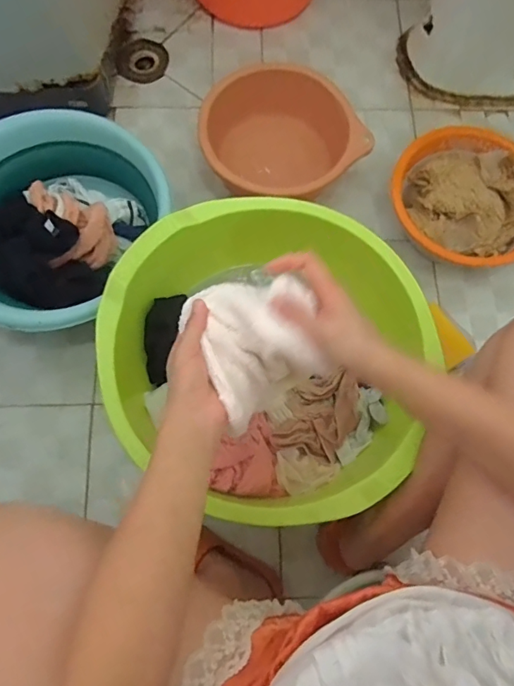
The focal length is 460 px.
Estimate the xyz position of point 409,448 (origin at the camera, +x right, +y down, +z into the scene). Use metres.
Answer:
(0.183, 0.128, 0.545)

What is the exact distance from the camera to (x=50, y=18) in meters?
0.77

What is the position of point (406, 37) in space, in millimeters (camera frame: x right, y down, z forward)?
(301, -614, 957)

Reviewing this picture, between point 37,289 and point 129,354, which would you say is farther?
point 37,289

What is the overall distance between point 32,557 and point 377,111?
3.178 feet

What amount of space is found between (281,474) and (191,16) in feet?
3.15

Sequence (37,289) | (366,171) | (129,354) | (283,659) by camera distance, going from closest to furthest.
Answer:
1. (283,659)
2. (129,354)
3. (37,289)
4. (366,171)

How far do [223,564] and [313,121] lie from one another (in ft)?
2.52

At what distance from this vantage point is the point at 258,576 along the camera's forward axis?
62.9 centimetres

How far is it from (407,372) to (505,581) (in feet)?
0.69

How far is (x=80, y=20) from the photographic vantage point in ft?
2.61

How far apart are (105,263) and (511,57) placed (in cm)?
82.5

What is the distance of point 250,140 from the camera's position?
2.876 feet

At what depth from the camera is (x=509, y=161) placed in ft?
2.63

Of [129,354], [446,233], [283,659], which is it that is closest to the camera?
[283,659]

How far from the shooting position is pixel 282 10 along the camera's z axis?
0.95 m

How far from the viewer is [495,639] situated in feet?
0.94

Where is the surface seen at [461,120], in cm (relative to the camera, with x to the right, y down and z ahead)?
(41.3, -44.7, 95.1)

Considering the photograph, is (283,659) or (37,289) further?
(37,289)

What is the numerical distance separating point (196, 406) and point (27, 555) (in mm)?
181

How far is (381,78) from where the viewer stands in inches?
38.42

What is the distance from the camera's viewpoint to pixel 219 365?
0.44m

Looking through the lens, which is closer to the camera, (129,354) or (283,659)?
(283,659)
